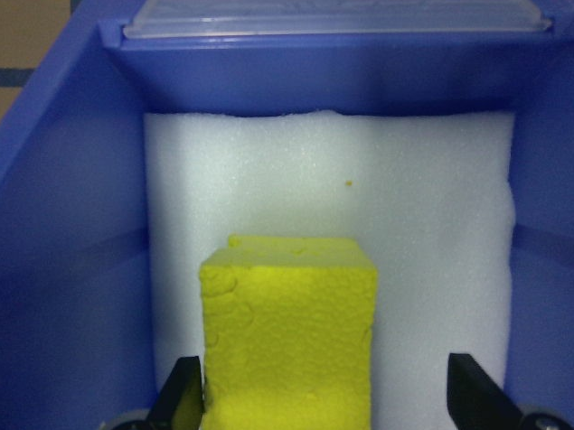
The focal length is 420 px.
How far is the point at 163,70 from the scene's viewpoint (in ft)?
0.55

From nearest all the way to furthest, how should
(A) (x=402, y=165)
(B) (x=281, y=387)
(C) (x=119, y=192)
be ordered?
(B) (x=281, y=387) < (C) (x=119, y=192) < (A) (x=402, y=165)

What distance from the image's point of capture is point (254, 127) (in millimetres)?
193

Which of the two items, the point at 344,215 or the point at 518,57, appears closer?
the point at 518,57

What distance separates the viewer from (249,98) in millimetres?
184

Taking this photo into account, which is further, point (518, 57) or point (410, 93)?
point (410, 93)

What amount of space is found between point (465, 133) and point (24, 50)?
0.23m

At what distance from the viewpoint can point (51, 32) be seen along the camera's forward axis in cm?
22.2

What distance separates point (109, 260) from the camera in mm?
163

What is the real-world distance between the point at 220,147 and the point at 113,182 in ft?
0.17

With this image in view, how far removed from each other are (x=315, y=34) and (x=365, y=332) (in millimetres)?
106

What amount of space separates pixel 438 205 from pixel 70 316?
15.6 centimetres

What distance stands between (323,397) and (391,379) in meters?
0.08

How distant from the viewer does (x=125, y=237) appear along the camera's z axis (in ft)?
0.58

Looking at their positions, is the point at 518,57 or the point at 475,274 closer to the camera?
the point at 518,57

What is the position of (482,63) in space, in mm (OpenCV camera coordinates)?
(76, -59, 162)

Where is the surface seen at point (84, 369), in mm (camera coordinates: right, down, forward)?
(-71, 54, 147)

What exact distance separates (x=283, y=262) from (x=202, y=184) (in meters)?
0.07

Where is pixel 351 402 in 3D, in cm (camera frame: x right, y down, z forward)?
(2.1, 6.2, 13.9)

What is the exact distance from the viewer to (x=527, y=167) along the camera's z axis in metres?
0.18

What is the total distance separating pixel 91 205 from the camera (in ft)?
0.49

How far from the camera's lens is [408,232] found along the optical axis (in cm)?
19.5

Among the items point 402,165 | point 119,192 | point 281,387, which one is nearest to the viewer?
point 281,387
